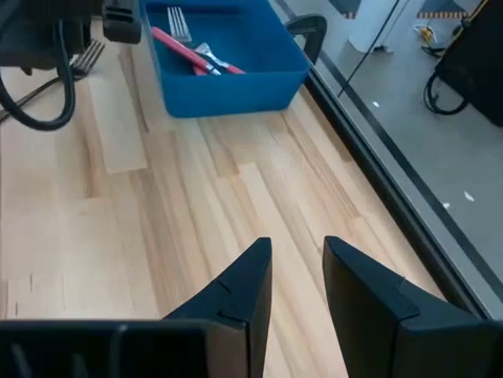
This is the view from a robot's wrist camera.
### From the jaws, how far left or right is the red-handled utensil at (x=193, y=55)?
Left: 117 millimeters

### How far in front of the tool tip does the red-handled utensil at (x=193, y=55) sit along the approach axis, ignoring sideways offset?
411 millimeters

